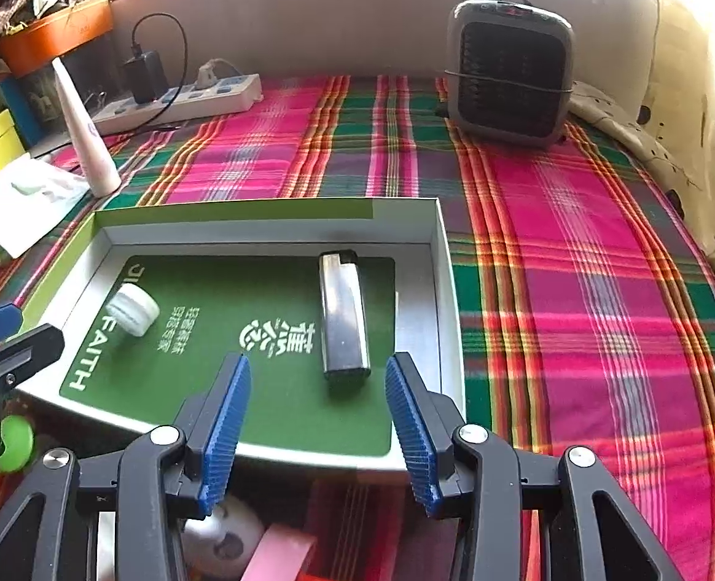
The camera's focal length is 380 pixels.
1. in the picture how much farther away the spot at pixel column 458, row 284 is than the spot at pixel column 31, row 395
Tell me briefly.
by 3 inches
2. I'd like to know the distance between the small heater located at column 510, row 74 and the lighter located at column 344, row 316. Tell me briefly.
They're about 10 inches apart.
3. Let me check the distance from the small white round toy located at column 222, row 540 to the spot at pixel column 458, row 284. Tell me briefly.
roughly 7 inches
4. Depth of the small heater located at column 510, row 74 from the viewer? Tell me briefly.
11 inches.
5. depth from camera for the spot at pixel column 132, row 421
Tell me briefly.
I'd say 6 inches.
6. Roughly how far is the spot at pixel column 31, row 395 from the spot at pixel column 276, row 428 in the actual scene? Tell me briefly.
Just about 5 inches.
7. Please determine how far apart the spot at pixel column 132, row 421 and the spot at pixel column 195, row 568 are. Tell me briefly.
Around 3 inches, point to point.
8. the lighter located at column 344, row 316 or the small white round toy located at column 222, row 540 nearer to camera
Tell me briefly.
The small white round toy is nearer the lens.
